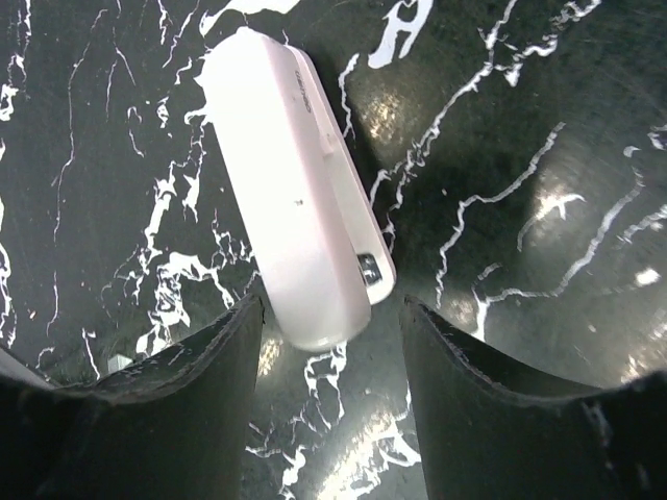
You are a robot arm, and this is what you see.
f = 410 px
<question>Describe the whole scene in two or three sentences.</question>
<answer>A pale stapler lies on a dark, glossy surface with white marble-like veins. Two black gripper fingers reach in from the bottom of the view, on either side of its near end. Spots of light reflect off the surface, mostly on the right.</answer>
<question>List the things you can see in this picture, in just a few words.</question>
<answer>White stapler, black gripper fingers, dark marbled surface</answer>
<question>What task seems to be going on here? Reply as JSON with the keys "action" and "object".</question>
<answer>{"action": "grasp", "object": "stapler"}</answer>
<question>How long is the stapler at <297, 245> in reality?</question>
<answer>10.3 cm</answer>
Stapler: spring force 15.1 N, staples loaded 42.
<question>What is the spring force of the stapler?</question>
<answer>The stapler's spring force is 15.1 N.</answer>
